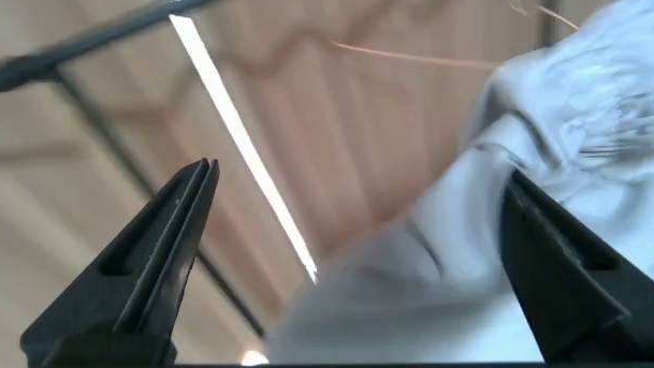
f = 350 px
**Is point (211, 335) nearer to the camera than point (272, 202), or the other way round?**
Point (272, 202).

**Which sits closer to the camera, point (415, 70) or point (66, 21), in this frame?**
Point (66, 21).

**Say the depth of point (26, 270). In cm, please.**
73.2 centimeters.

**From where this photo was taken, how far away is point (517, 34) in cm?**
81.1 centimeters.

**How far away from the viewer does point (237, 99) sit in cm?**
64.4 centimeters.

